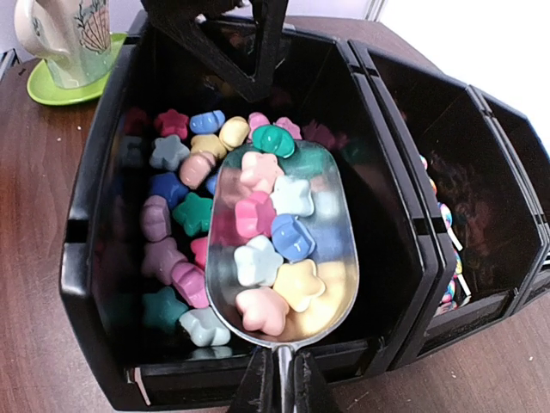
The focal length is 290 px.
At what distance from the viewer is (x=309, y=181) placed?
141 millimetres

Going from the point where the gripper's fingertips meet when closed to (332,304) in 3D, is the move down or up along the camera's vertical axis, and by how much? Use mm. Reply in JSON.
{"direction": "up", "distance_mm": 17}

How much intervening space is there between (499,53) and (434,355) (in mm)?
500

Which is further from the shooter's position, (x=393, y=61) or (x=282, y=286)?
(x=393, y=61)

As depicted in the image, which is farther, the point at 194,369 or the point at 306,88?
the point at 306,88

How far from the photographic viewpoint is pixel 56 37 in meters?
0.17

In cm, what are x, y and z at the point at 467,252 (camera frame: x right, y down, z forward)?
(15.9, 4.1, 21.0)

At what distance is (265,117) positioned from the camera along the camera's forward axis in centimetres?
17.7

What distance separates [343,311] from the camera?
9.7 cm

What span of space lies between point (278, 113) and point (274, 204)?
0.275 ft

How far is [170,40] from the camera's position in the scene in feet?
0.43

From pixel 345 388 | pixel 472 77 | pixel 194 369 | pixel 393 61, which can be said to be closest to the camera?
pixel 194 369

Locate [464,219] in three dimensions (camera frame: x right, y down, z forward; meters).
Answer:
(0.157, 0.013, 0.214)

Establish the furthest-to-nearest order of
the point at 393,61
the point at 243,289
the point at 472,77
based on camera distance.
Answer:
the point at 472,77 > the point at 393,61 > the point at 243,289

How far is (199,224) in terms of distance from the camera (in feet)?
0.49

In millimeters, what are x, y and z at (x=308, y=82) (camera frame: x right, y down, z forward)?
(18, -77, 173)

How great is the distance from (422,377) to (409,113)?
0.21m

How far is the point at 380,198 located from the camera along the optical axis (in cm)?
12.0

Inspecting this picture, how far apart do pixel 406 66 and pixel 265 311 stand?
0.19 m

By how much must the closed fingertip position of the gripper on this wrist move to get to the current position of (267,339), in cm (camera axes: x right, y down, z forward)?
(-0.6, -0.8, 0.1)

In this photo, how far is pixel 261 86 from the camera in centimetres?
15.6

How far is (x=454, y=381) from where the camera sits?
16.4 centimetres

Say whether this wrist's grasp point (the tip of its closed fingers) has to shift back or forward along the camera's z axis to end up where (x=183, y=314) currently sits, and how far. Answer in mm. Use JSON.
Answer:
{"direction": "forward", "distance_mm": 34}

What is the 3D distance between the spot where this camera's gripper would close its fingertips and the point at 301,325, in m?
0.01

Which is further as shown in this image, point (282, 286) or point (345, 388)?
point (345, 388)

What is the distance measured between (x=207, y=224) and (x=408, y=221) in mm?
100

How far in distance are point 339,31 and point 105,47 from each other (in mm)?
376
